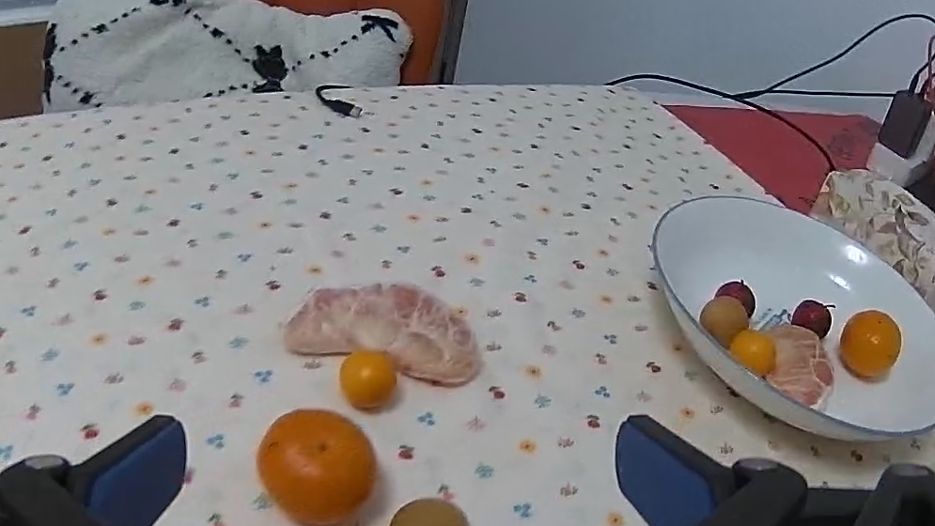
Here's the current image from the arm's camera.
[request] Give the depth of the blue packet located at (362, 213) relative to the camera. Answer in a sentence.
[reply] I don't see the blue packet anywhere in the frame.
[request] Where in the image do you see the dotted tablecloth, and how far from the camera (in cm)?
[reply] (54, 251), 35 centimetres
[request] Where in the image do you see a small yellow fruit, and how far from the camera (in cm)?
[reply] (366, 379), 28 centimetres
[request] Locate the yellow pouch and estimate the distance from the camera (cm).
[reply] The camera can't see the yellow pouch from here.
